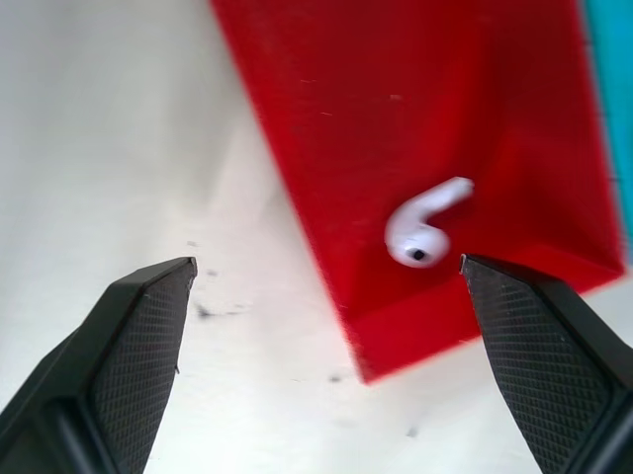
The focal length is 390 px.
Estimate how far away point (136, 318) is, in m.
0.07
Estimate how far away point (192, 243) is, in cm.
14.8
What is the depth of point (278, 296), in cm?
15.1
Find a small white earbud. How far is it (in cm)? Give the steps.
Position in the image: (416, 244)
Opposite edges: (406, 265), (439, 185)
Size in the image = √((439 - 406)² + (265 - 185)²) = 87 px
Real size ≈ 3.2 cm
Distance from the camera = focal length · real size / size in the image = 390 · 3.2 / 87 = 14.3 cm
